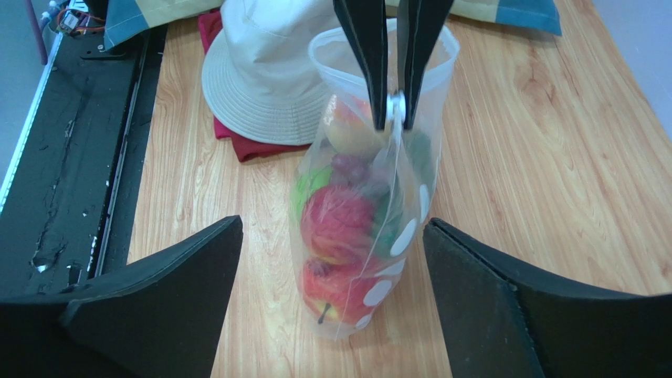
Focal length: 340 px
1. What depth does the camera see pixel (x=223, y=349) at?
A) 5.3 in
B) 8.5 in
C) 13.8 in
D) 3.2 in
C) 13.8 in
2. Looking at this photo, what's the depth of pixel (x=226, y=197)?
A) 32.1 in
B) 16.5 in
B) 16.5 in
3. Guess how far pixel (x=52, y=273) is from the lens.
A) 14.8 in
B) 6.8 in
A) 14.8 in
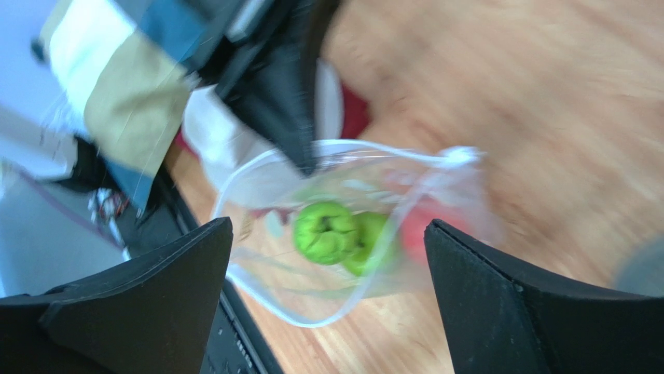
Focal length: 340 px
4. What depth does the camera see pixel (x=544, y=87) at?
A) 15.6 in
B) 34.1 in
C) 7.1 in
A) 15.6 in
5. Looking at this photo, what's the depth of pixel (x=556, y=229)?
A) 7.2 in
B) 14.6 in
B) 14.6 in
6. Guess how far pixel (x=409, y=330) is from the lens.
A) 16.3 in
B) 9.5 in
A) 16.3 in
